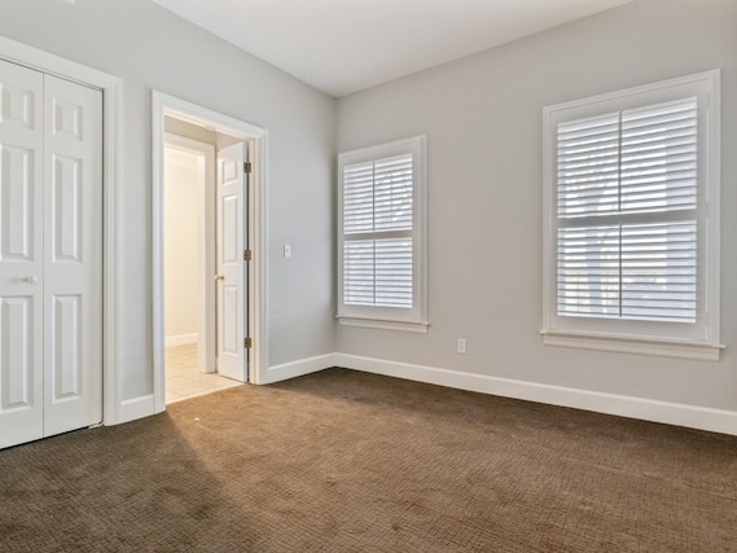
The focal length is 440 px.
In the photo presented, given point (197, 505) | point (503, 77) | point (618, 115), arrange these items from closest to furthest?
1. point (197, 505)
2. point (618, 115)
3. point (503, 77)

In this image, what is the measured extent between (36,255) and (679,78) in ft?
13.5

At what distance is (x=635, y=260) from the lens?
298 centimetres

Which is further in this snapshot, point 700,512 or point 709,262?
point 709,262

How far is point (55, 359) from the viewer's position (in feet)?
8.54

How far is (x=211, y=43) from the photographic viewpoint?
343cm

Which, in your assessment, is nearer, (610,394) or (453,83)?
(610,394)

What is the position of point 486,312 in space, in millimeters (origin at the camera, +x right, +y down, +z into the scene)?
(982, 303, 3675)

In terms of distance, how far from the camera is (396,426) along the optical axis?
286cm

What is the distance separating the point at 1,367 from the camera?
7.84 feet

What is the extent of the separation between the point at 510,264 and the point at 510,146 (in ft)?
3.10

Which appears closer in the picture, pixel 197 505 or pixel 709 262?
pixel 197 505

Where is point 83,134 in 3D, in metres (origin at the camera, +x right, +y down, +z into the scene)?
(-1.81, -0.90, 2.72)

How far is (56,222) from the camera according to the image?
2.60m

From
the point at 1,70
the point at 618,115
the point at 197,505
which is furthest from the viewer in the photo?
the point at 618,115

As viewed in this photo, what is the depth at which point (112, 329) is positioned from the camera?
9.24 feet

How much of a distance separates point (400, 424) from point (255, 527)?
1.38 m

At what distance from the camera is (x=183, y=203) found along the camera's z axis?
6.18 meters

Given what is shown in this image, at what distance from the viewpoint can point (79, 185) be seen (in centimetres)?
271

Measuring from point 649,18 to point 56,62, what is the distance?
378 centimetres

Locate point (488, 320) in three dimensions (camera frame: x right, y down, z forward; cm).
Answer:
(100, 37, 366)

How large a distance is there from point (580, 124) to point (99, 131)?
331 centimetres

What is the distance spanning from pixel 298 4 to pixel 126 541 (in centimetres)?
326
